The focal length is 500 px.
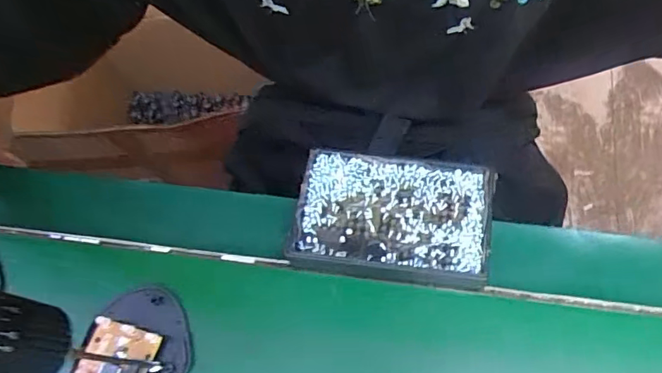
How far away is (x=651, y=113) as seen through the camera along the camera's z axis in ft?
3.857

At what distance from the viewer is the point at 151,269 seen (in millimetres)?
430

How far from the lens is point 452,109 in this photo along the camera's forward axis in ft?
1.424

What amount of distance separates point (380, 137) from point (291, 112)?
0.108 metres

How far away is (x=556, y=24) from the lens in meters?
0.319

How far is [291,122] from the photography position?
1.730 feet

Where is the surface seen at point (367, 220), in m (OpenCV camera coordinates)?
(0.027, 0.025, 0.363)

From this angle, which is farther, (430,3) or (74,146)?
(74,146)

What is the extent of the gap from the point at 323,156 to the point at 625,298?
24.1 centimetres

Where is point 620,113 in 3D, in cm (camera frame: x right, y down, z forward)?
(72.4, -18.3, 119.4)

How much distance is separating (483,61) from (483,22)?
3.9cm

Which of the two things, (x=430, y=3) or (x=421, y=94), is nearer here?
(x=430, y=3)

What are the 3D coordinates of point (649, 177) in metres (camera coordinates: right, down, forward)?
(0.754, -0.023, 1.115)

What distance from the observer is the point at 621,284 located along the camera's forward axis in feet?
1.080

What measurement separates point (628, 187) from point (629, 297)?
0.934 meters

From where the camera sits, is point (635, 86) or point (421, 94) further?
point (635, 86)

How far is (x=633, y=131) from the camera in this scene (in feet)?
3.818

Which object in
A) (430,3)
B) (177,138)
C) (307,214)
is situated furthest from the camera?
(177,138)

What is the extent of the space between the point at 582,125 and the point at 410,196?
100.7 centimetres

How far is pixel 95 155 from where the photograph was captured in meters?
0.859

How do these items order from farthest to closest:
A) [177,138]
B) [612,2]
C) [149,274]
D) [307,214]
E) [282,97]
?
[177,138], [282,97], [149,274], [307,214], [612,2]

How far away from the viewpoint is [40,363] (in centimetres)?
19.5

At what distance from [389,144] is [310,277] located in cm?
14.6
